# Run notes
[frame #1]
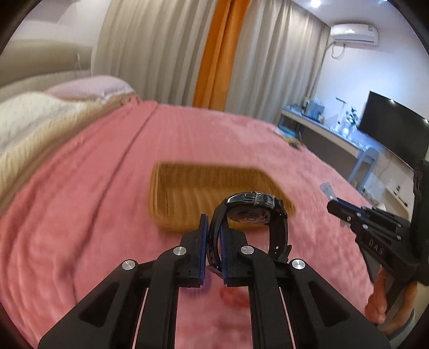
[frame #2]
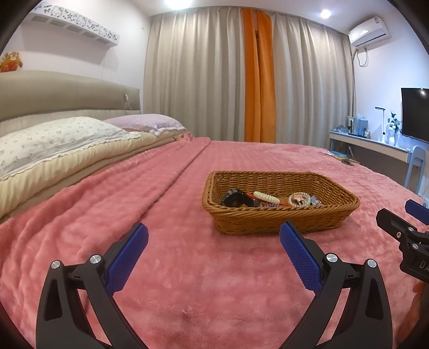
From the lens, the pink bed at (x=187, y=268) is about 18.3 cm away.
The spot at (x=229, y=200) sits 28.4 cm from the camera.
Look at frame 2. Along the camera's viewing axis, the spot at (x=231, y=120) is 194.7 cm out.
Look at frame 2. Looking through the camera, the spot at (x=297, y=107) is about 184.3 cm away.
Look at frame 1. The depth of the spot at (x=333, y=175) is 74.5 cm.
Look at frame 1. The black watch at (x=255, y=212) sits 12.2 cm from the camera.
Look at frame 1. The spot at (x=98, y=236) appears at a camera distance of 22.3 cm.
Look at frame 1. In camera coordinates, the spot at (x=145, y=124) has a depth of 75.8 cm.
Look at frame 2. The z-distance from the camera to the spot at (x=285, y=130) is 195.2 cm.
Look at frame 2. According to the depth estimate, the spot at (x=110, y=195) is 34.0 cm from the camera.
